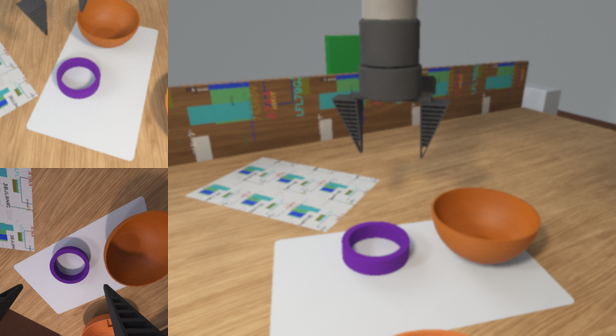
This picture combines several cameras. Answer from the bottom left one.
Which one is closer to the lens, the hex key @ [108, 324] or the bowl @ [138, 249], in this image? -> The bowl, it seems.
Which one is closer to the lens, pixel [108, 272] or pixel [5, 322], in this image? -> Pixel [108, 272], it seems.
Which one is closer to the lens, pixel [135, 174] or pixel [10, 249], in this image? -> Pixel [135, 174], it seems.
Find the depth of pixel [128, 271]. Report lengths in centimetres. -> The camera is 21.3 cm from pixel [128, 271].
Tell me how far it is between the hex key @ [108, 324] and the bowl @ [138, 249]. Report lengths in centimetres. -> Around 29.1 cm.
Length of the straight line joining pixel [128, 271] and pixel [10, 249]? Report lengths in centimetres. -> Around 29.5 cm.
